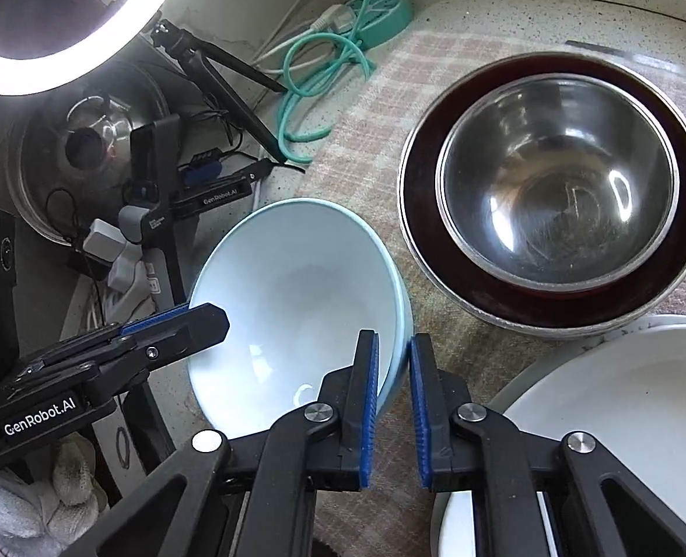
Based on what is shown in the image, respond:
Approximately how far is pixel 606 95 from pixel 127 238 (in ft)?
1.367

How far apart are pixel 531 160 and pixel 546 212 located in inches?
1.13

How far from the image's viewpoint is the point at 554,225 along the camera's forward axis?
153 mm

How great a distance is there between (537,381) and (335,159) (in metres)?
0.233

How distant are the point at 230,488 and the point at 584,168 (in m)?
0.195

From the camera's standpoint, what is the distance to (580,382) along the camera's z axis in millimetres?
115

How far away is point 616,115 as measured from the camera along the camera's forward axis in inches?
4.64

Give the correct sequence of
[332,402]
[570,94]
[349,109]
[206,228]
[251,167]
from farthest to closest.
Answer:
[206,228]
[251,167]
[349,109]
[570,94]
[332,402]

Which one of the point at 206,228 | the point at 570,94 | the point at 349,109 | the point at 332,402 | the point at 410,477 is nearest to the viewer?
the point at 332,402

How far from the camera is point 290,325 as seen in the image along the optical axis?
0.178 metres

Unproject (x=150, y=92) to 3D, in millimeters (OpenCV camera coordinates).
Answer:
(-322, -288, 465)

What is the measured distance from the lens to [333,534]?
20.0 centimetres

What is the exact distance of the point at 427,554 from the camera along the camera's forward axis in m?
0.165

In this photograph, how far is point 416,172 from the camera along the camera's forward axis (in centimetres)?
16.1

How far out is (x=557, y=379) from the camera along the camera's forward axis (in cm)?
11.7

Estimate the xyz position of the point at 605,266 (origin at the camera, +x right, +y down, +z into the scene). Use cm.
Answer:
(10.3, -0.3, 11.5)

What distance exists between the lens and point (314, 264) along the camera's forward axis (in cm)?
16.6

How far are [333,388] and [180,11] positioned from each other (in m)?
0.483

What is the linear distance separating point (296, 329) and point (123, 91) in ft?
1.849

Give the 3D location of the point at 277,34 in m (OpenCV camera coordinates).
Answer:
(-0.108, -0.355, 0.438)

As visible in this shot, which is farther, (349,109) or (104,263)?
(104,263)

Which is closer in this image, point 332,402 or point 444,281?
point 332,402

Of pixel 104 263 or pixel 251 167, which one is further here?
pixel 104 263
